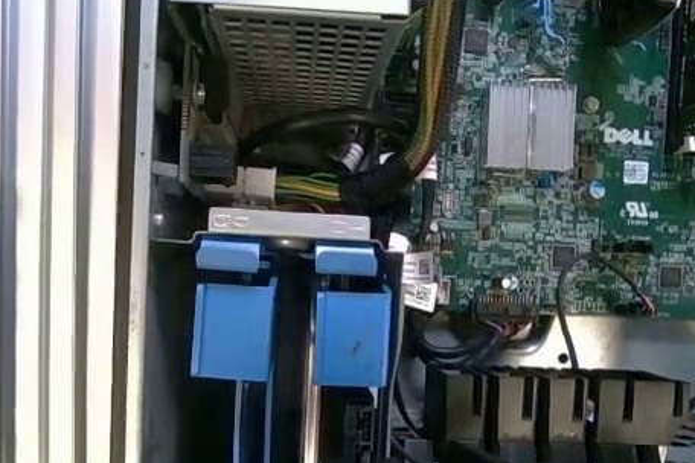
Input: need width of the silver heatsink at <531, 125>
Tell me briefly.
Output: Probably around 43 millimetres.
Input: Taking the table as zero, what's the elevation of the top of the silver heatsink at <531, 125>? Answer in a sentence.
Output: Its top is 26 millimetres up.
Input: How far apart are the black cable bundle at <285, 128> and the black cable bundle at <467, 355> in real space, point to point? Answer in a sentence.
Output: They're about 147 millimetres apart.
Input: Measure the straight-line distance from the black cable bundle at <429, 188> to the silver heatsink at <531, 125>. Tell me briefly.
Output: 84 millimetres or so.
